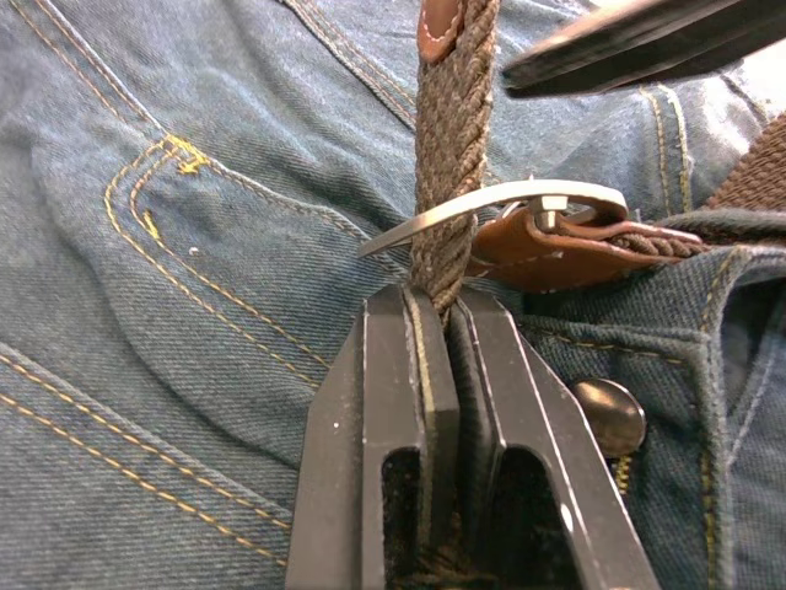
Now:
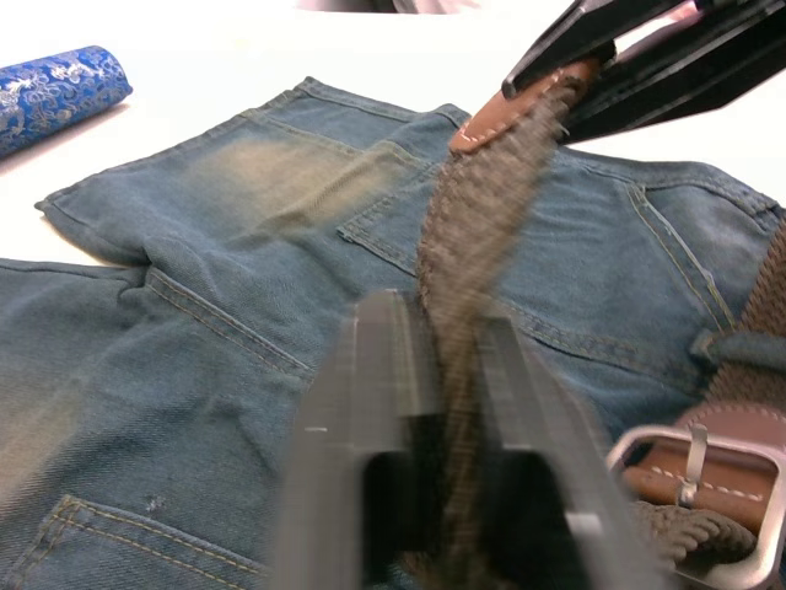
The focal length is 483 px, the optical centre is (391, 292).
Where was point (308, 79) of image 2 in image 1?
out of view
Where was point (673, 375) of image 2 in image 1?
hidden
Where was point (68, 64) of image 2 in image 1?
out of view
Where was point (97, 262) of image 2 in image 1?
out of view
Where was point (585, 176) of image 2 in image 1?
hidden
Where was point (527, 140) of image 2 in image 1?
moved
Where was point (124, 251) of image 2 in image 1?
out of view
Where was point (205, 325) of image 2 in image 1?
[24, 25]
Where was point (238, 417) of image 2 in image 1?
[29, 150]
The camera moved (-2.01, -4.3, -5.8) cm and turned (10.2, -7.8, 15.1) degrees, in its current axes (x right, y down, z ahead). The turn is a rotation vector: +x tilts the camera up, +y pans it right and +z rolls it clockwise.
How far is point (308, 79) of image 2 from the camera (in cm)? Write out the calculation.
In image 1: out of view, so can't triangulate
Depth by eye ~ 47.9 cm
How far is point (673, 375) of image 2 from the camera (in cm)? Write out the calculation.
In image 1: hidden, so can't triangulate
Depth by eye ~ 19.5 cm
